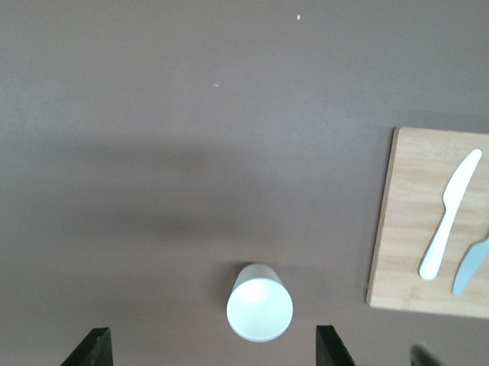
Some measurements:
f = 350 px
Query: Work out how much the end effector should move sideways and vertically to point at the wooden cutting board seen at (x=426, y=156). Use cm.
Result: right 25.0 cm; up 8.9 cm
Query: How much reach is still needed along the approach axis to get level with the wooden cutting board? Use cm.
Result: ~27.5 cm
